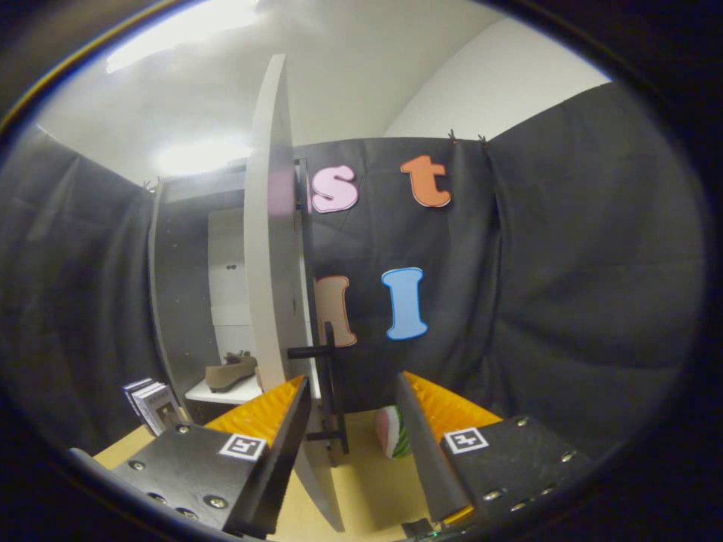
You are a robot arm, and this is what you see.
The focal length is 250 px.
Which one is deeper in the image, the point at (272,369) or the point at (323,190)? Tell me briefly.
It's the point at (323,190).
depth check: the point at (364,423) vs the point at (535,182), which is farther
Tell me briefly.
It would be the point at (364,423).
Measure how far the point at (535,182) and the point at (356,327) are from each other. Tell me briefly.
0.953m or so.
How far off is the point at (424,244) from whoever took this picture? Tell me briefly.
The depth is 0.961m.
